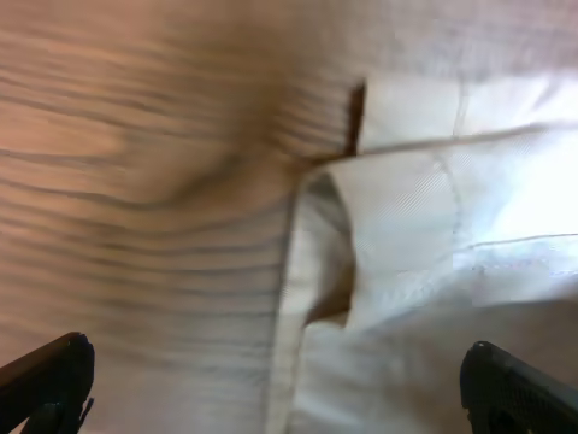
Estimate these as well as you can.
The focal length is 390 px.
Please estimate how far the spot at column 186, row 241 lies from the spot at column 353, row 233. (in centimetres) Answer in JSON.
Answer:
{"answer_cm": 5.7}
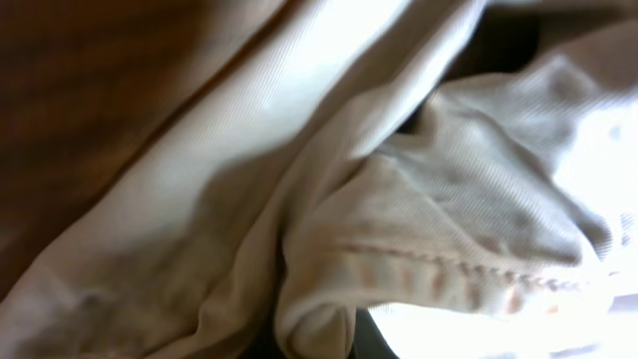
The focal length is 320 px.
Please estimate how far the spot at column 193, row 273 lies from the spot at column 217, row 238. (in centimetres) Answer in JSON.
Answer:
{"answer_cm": 1.2}
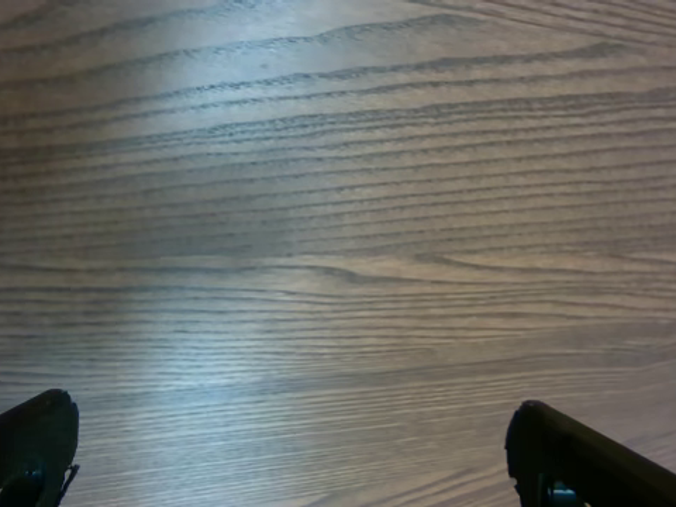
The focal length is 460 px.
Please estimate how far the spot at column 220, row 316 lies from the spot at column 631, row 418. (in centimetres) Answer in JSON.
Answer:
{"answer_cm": 35.3}
